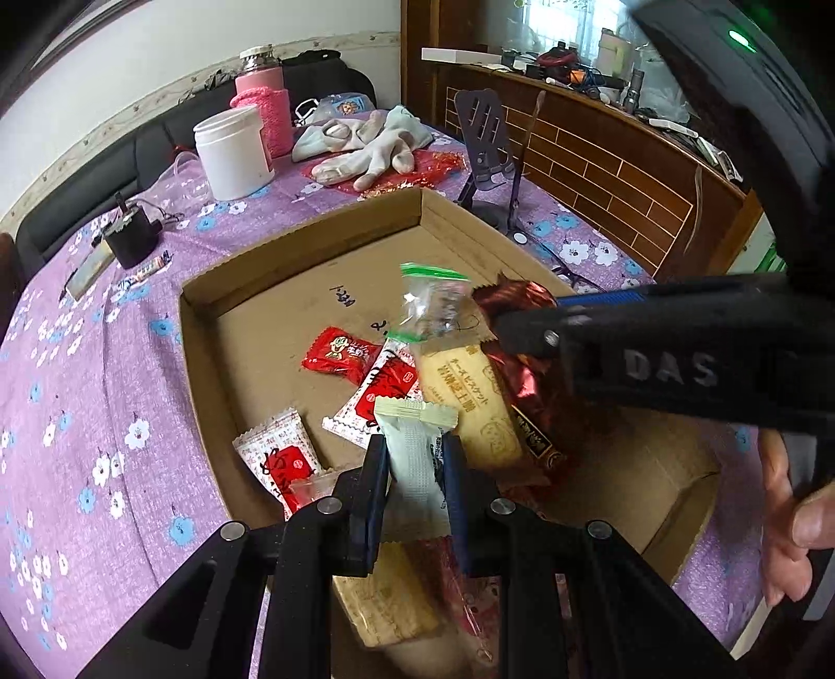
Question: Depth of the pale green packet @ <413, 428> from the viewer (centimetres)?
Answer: It's 11.8 cm away.

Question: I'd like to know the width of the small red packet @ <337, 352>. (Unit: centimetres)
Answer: 2.4 cm

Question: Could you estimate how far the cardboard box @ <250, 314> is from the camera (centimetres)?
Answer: Depth: 20.5 cm.

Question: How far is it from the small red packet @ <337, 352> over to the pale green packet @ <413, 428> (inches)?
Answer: Approximately 2.9 in.

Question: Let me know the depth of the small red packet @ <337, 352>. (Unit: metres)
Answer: Somewhere near 0.172 m.

